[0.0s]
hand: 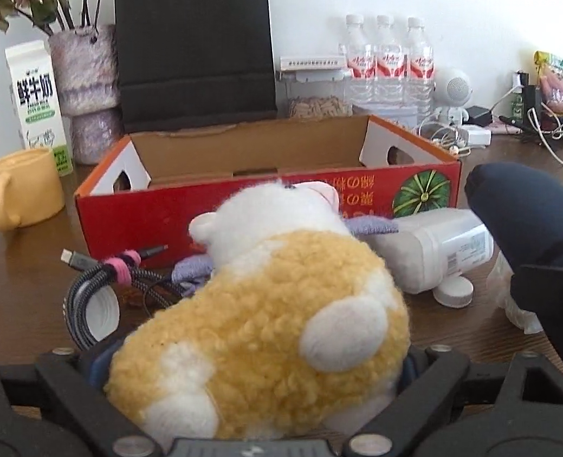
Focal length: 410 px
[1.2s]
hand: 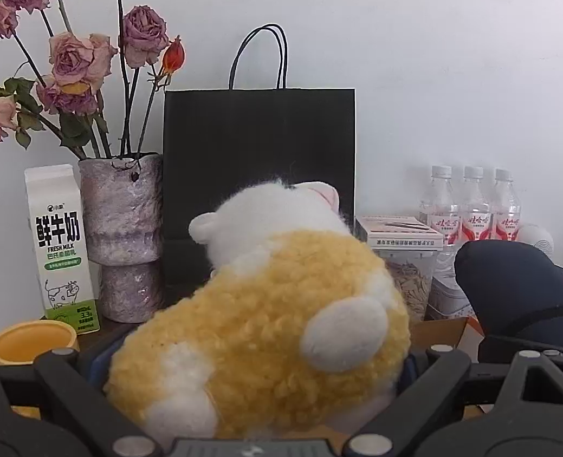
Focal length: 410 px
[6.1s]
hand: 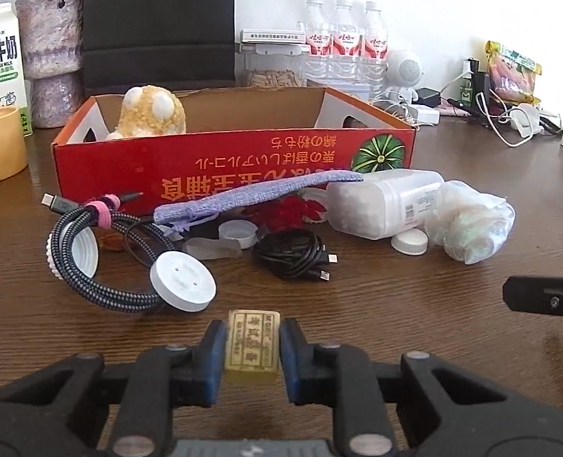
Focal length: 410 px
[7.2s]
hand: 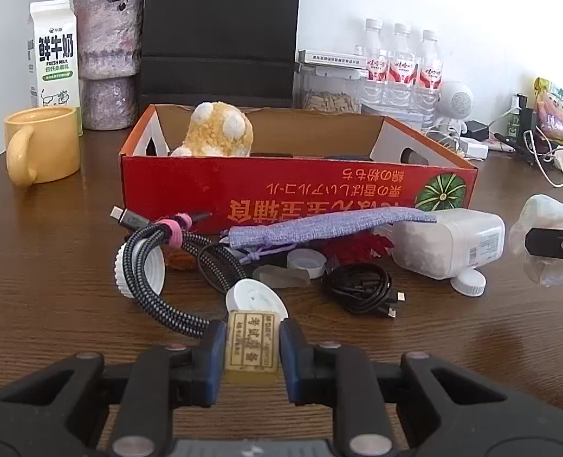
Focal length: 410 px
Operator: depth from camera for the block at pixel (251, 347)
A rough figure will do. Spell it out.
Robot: thirteen centimetres
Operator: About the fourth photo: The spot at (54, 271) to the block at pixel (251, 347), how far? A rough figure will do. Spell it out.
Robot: twenty-two centimetres
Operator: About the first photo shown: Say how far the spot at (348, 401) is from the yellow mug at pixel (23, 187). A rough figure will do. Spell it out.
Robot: forty-five centimetres
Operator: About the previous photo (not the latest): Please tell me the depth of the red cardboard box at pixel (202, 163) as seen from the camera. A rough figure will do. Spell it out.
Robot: thirty-three centimetres
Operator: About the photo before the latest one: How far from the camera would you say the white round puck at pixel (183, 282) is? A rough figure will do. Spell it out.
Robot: twenty-three centimetres
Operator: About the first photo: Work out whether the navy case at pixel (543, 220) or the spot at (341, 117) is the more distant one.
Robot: the spot at (341, 117)
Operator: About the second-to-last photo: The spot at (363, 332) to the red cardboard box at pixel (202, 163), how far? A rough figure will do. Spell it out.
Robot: nineteen centimetres
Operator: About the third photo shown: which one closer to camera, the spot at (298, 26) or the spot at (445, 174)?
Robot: the spot at (445, 174)
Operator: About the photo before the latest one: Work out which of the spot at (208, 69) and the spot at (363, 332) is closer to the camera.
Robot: the spot at (363, 332)
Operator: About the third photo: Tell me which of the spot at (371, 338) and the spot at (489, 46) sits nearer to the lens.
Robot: the spot at (371, 338)
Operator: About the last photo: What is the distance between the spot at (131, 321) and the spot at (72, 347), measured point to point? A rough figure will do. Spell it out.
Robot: four centimetres
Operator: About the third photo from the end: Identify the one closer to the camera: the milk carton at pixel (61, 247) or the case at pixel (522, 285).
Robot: the case
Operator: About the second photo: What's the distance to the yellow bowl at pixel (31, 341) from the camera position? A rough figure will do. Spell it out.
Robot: thirty-six centimetres
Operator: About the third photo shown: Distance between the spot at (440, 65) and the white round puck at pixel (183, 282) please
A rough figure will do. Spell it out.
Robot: eighty-six centimetres
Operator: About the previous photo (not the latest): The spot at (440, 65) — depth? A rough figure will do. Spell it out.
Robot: eighty-four centimetres
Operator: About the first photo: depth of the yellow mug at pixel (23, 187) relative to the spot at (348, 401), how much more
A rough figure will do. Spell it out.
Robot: thirty centimetres
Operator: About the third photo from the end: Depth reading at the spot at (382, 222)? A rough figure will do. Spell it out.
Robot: fifty-seven centimetres
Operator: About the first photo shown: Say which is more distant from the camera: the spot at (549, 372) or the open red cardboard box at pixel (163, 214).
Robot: the open red cardboard box at pixel (163, 214)
